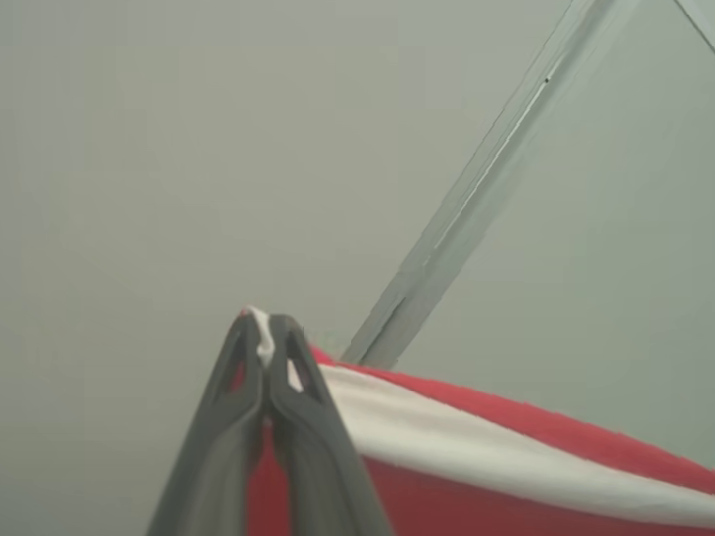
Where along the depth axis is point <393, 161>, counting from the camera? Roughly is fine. Around 22 in.
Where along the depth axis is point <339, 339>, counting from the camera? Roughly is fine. Around 24 in.
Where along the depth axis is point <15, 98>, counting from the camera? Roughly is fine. Around 15 in.
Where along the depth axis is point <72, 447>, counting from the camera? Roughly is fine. Around 19 in.
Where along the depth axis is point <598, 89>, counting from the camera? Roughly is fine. Around 25 in.
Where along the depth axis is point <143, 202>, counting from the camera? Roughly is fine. Around 18 in.
